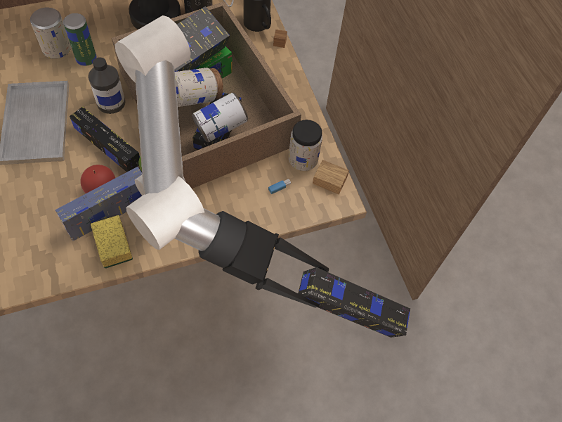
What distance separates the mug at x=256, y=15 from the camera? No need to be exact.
1.6 meters
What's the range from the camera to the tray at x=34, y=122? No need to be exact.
1.5 meters
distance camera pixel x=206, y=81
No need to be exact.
1.4 meters
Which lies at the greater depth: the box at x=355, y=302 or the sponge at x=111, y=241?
the sponge
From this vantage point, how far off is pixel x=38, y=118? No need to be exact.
1.5 meters
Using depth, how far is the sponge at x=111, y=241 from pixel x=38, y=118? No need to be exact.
0.4 meters
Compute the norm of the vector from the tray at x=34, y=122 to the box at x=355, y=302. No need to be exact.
1.0 meters
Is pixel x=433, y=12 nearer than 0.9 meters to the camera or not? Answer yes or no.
no
